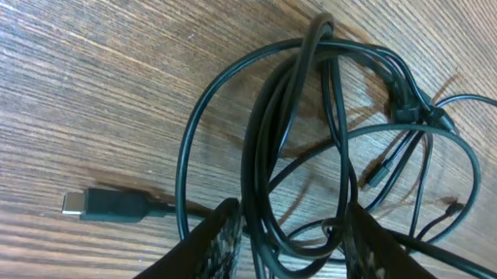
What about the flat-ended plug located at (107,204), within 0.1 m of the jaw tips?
Yes
